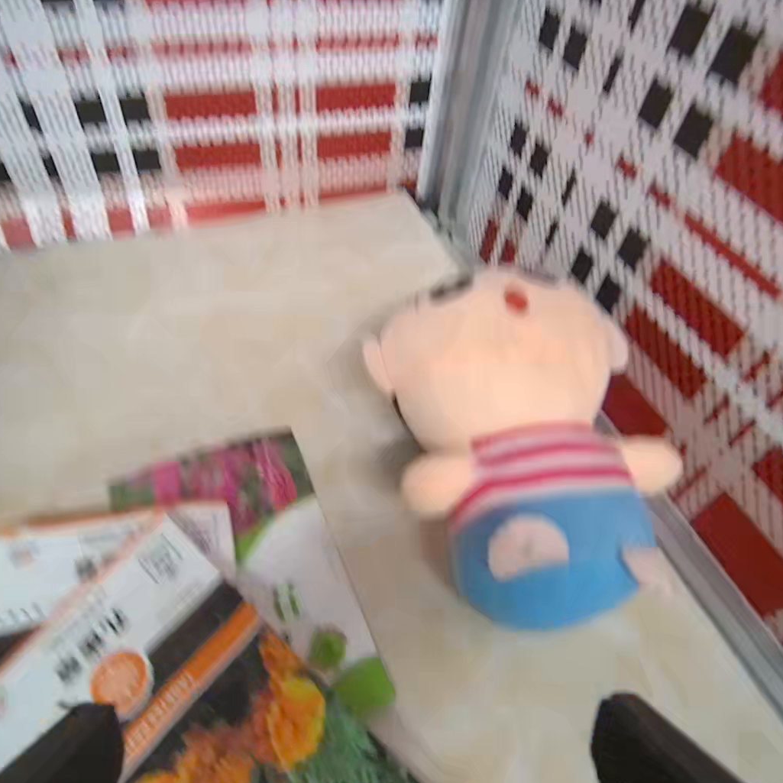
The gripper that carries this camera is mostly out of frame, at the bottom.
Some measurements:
Query: How much do the fingers need to go left or right to get in line with the orange-flower seed bag at column 248, row 760?
a) left by 4.2 centimetres
b) right by 4.2 centimetres
Result: a) left by 4.2 centimetres
Query: Report the distance the orange-flower seed bag at column 248, row 760 lies ahead of the fingertips along the gripper's heading.
a) 7.1 centimetres
b) 10.9 centimetres
Result: a) 7.1 centimetres
